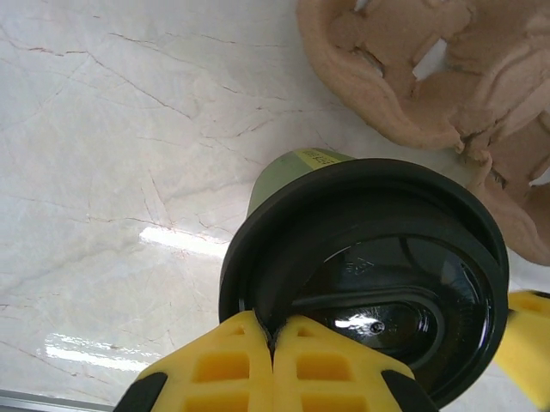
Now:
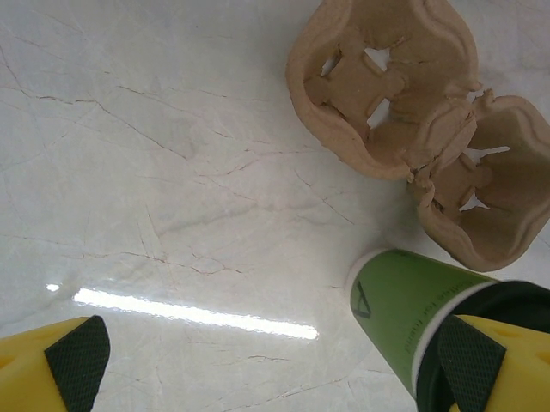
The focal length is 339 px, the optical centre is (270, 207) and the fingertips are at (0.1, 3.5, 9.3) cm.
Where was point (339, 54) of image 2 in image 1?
out of view
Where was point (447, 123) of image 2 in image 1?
[521, 73]
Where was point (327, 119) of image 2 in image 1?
[351, 71]
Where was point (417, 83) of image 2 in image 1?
[488, 16]
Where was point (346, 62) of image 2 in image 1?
out of view
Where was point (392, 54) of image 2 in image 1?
out of view
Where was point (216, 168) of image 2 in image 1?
[224, 129]
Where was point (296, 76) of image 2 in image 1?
[309, 15]
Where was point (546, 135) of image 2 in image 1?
out of view
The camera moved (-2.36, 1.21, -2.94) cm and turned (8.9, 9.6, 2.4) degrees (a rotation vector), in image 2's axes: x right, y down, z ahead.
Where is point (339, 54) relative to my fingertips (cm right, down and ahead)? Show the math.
Same point in image 1: out of view, so can't triangulate
Depth by eye ≈ 21.7 cm
Right of the camera = (x - centre x) × depth / focal length = (339 - 270) × 21.7 / 339 = 4.4 cm
Down from the camera = (y - centre y) × depth / focal length = (54 - 207) × 21.7 / 339 = -9.8 cm
Offset = (right, down, depth) - fingertips = (4.4, -9.8, 21.7) - (0.1, 3.5, 9.3) = (4.3, -13.3, 12.4) cm
Between the fingers? no
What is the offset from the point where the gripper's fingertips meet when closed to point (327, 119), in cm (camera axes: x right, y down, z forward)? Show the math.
Same point in image 1: (351, 71)
Lens distortion: small
Without the rotation = (351, 71) rotated by (-8.9, -9.6, -2.4) degrees = (286, 130)
Shift in x = 286 - 327 = -41 px
Pixels from centre = 286 - 270 = 16 px
Depth = (focal length × move right - pixels from centre × move ahead) / shift = (339 × (-2.36) - 16 × (-2.94)) / (-41) = (-800.04 - (-47.04)) / (-41) = -753 / (-41) = 18.4 cm
Right of the camera = (x - centre x) × depth / focal length = (327 - 270) × 18.4 / 339 = 3.1 cm
Down from the camera = (y - centre y) × depth / focal length = (119 - 207) × 18.4 / 339 = -4.8 cm
Offset = (right, down, depth) - fingertips = (3.1, -4.8, 18.4) - (0.1, 3.5, 9.3) = (3.0, -8.3, 9.1) cm
Between the fingers? no
